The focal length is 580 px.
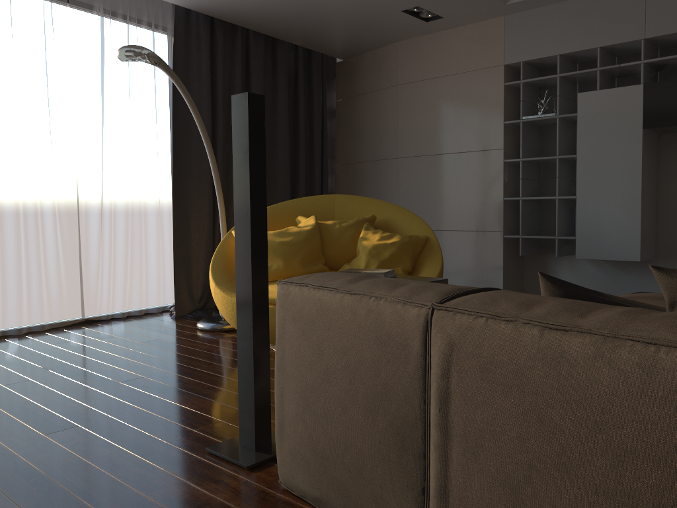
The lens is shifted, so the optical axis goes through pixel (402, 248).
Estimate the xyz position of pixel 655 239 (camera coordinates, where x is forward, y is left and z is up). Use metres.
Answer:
(4.54, -1.98, 0.07)

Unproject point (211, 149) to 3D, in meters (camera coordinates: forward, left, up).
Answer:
(4.13, 1.35, 0.70)

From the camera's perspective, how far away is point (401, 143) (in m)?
5.61

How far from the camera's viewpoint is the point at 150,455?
207 centimetres

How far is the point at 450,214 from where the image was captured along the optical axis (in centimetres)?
529

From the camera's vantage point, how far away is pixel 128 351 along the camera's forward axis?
3646 millimetres

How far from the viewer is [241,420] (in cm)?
209

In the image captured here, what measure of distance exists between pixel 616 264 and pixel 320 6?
3.16 m

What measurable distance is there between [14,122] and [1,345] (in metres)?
1.53

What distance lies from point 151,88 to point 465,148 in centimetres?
273

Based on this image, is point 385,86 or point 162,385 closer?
point 162,385

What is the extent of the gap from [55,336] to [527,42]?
13.8ft

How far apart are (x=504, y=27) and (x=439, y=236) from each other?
188 centimetres

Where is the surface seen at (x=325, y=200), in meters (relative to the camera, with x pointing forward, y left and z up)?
(4.37, 0.58, 0.36)

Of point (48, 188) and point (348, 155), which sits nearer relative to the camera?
point (48, 188)

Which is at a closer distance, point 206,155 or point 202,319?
point 202,319

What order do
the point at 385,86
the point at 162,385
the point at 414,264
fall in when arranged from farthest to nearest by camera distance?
the point at 385,86 > the point at 414,264 > the point at 162,385

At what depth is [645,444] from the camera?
0.88 meters

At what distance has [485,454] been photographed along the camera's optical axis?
110cm

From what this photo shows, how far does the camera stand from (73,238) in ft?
14.6

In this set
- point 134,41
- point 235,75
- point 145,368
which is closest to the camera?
point 145,368

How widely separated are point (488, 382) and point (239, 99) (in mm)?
1387

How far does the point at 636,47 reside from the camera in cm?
438
